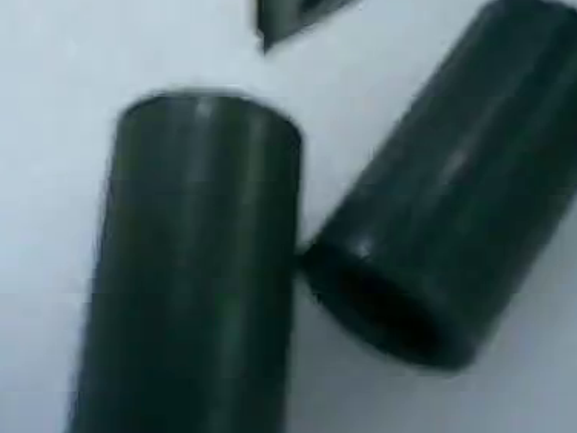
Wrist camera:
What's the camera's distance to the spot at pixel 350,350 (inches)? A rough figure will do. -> The camera is 7 inches from the spot at pixel 350,350.
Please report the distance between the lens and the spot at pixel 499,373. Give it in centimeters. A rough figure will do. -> Maybe 19 centimeters.
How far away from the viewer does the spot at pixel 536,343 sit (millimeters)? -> Somewhere near 182 millimeters.
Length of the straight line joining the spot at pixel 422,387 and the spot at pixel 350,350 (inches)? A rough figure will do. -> roughly 1 inch
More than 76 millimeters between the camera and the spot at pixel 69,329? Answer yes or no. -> yes
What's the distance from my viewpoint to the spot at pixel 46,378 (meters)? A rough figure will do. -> I'd estimate 0.19 meters.
